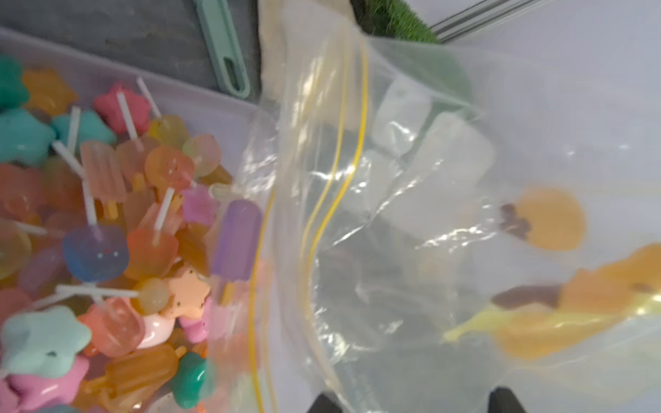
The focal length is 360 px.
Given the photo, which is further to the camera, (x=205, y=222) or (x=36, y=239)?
(x=205, y=222)

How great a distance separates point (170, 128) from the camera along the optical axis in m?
0.22

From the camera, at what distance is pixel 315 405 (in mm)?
88

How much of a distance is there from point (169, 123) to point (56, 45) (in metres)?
0.05

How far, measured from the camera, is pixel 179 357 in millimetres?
195

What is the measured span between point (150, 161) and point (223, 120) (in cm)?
7.0

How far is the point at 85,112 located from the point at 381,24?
0.996 feet

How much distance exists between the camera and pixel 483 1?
0.62 m

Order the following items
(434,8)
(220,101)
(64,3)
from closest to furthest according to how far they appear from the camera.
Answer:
(64,3), (220,101), (434,8)

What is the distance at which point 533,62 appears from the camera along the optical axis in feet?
1.93

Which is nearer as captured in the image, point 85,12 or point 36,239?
point 36,239

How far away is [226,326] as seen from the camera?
0.21m

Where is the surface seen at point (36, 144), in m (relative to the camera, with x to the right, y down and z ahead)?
(-0.116, -0.024, 0.176)

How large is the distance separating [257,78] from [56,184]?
0.513ft

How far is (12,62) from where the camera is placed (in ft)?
0.57

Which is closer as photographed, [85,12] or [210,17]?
[85,12]

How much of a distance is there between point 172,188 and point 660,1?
2.346ft

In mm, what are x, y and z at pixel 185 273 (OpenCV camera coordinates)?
(-66, 30, 190)

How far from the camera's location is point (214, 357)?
204mm

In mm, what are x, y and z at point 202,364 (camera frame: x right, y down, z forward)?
(-60, 73, 196)

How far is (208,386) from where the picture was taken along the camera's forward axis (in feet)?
0.66

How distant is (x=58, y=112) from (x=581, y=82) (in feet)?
2.14

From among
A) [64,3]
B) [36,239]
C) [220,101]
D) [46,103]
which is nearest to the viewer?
[36,239]
